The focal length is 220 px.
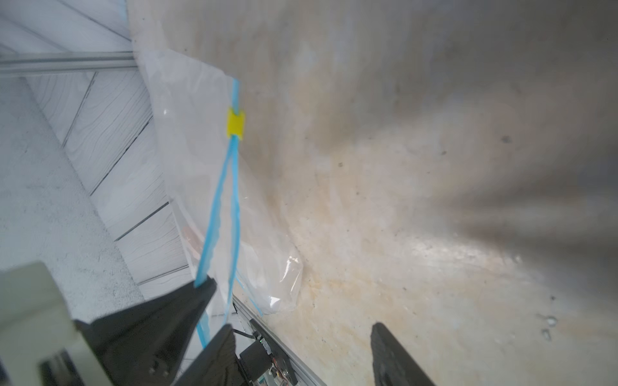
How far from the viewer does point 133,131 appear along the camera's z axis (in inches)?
22.95

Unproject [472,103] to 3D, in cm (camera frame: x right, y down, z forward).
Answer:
(6.1, -3.4, 7.8)

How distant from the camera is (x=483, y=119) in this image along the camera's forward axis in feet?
0.255

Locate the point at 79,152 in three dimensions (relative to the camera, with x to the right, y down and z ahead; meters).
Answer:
(-0.561, -0.121, 0.537)

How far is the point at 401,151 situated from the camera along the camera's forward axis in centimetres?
10.5

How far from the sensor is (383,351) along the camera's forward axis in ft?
0.260

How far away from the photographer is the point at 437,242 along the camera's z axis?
0.352 ft

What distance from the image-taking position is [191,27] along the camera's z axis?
0.760 ft

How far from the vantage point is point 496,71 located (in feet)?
0.233

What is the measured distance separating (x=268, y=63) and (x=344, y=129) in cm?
8.1

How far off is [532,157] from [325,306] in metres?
0.200

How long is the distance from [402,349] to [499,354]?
0.222 ft

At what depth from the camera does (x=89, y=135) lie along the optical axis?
543mm

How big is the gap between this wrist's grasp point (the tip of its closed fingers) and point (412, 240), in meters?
0.070

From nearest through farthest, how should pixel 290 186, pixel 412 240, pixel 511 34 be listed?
pixel 511 34 → pixel 412 240 → pixel 290 186

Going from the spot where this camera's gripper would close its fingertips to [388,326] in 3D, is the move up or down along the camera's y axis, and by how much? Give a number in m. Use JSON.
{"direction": "down", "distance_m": 0.034}

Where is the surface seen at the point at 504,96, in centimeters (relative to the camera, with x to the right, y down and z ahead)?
(6.6, -3.3, 7.1)

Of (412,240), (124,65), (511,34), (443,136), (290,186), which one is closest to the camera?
(511,34)

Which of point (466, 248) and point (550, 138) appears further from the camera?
point (466, 248)

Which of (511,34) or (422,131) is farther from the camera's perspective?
(422,131)

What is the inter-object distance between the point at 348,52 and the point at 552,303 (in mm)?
130

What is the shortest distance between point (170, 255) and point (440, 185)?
73.3 centimetres

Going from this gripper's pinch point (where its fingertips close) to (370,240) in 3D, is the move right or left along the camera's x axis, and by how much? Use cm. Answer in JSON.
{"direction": "right", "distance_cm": 4.3}

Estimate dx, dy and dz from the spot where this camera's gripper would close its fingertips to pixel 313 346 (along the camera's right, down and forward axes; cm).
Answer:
(1.2, 13.0, 19.9)

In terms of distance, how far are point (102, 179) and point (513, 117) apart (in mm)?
770

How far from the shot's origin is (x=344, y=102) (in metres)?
0.120

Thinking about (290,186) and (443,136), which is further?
(290,186)
